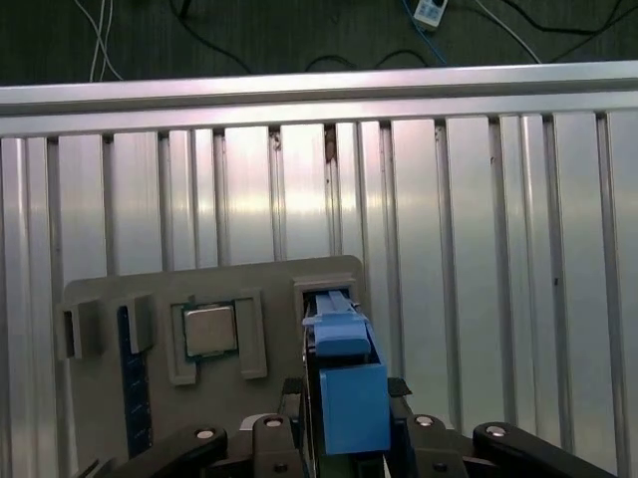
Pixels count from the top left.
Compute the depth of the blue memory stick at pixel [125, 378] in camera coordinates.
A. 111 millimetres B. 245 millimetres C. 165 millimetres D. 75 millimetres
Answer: B
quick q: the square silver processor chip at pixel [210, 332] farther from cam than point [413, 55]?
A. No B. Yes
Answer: A
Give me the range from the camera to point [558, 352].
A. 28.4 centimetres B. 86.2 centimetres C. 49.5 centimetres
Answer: A
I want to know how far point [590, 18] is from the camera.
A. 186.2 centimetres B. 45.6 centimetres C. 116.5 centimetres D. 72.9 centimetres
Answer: C
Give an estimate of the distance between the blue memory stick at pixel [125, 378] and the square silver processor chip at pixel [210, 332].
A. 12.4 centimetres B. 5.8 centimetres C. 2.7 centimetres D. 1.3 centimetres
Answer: B
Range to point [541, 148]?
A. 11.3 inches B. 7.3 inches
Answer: A
